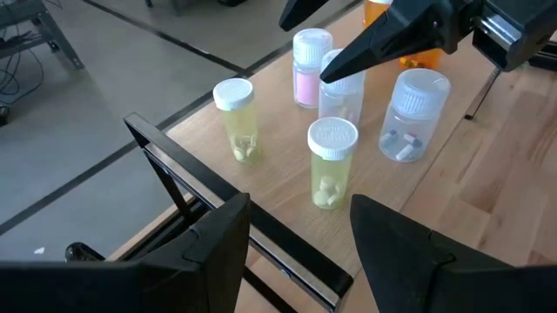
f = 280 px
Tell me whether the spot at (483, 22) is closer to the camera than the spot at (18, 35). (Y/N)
Y

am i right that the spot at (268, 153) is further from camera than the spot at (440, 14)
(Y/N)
Y

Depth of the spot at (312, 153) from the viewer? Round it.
0.15 m

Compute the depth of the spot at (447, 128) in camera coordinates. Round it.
0.23 m

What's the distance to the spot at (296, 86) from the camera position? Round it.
0.26 m

